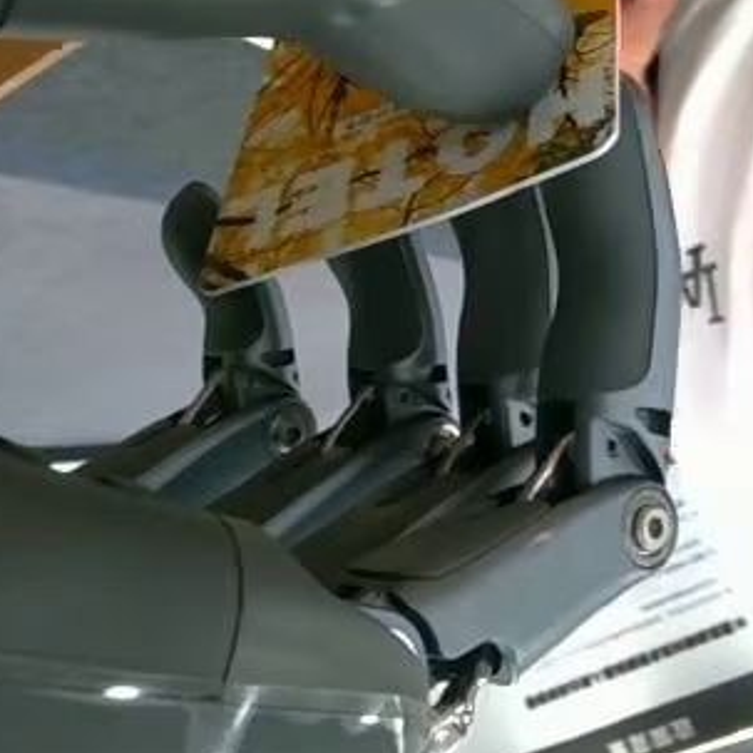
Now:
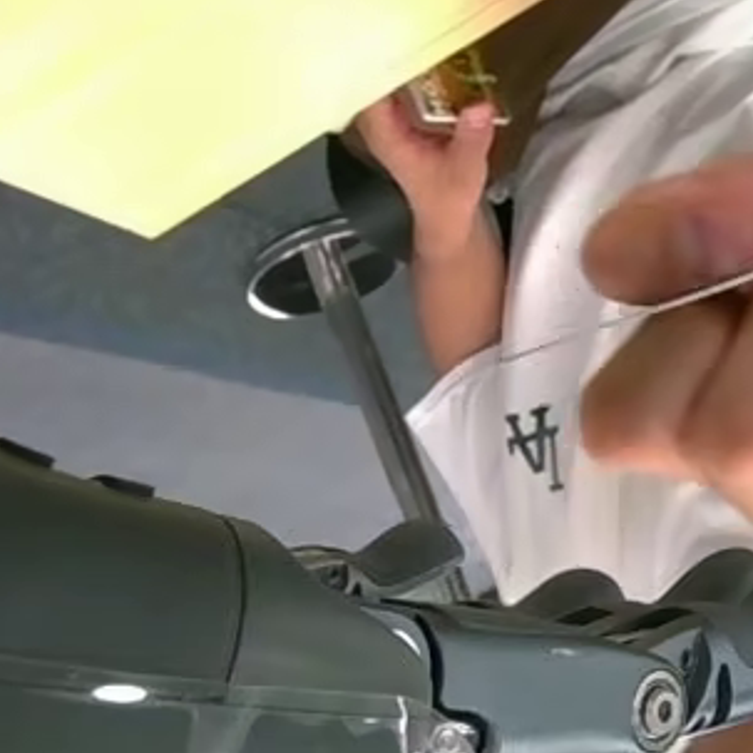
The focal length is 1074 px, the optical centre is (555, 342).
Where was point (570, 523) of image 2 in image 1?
[730, 355]
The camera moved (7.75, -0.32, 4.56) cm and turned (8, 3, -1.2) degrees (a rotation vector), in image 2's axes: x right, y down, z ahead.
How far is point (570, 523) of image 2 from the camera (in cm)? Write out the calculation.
Match in image 1: (730, 355)
Lens distortion: small
With the camera's turn undone = (730, 355) rotated by (-8, -3, 1.2) degrees = (672, 509)
Parallax in x = 672 − 570 = 102 px
Pixels from centre = 672 − 555 = 117 px
Depth = (focal length × move right − pixels from centre × move ahead) ÷ parallax = (1074 × 7.75 − 117 × 4.56) ÷ 102 = (8323.5 − 533.52) ÷ 102 = 7789.98 ÷ 102 = 76.4 cm
